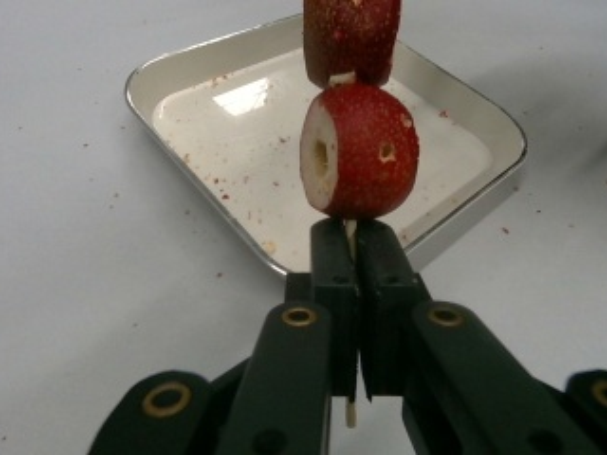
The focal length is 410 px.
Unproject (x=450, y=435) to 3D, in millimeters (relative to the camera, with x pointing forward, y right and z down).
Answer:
(62, 22, 31)

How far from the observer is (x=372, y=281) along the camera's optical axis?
77 mm

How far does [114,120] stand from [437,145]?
0.524 ft

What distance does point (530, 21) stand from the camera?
1.041 feet

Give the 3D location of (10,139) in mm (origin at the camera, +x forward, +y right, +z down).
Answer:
(183, -131, -39)

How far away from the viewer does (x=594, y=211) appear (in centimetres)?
19.8

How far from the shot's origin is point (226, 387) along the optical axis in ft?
0.213

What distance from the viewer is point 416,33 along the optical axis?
285 mm

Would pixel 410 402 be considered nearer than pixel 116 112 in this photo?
Yes

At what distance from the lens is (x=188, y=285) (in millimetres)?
150

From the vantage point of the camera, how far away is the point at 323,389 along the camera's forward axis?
5.5 centimetres

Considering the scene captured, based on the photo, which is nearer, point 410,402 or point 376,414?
point 410,402

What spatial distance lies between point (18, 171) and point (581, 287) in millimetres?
241

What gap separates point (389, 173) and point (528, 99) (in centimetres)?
21.6

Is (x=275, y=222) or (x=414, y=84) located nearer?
(x=275, y=222)

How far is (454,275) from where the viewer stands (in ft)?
0.544

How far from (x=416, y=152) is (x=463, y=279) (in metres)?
0.095
